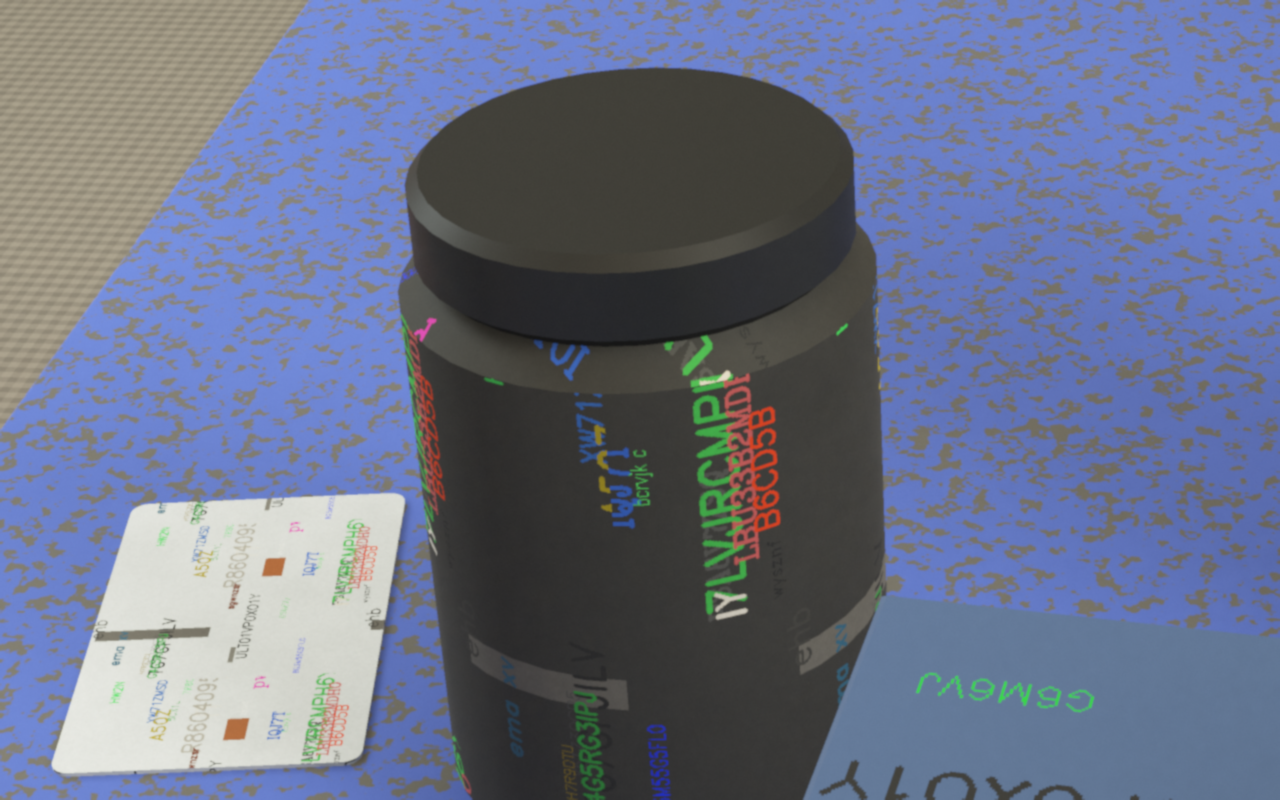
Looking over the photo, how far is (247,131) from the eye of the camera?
28.90 inches

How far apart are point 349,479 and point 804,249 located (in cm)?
18.3

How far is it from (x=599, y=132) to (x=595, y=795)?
0.338 feet

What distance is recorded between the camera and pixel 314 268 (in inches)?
26.31

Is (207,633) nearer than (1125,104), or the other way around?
(207,633)

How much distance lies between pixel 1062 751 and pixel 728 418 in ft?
0.42

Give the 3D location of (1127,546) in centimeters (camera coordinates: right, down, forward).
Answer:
(9.0, 2.7, 55.0)

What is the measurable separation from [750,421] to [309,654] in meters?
0.14

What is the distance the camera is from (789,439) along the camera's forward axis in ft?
1.44

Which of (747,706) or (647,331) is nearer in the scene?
(647,331)

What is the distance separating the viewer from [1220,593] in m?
0.54

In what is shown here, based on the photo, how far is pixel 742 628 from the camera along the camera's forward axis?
0.45 metres

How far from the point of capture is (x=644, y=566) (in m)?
0.44

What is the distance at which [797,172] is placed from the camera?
0.44m

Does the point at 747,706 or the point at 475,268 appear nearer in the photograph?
the point at 475,268

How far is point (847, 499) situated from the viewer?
0.45m

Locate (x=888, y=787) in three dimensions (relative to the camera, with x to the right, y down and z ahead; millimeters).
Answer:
(26, 40, 306)
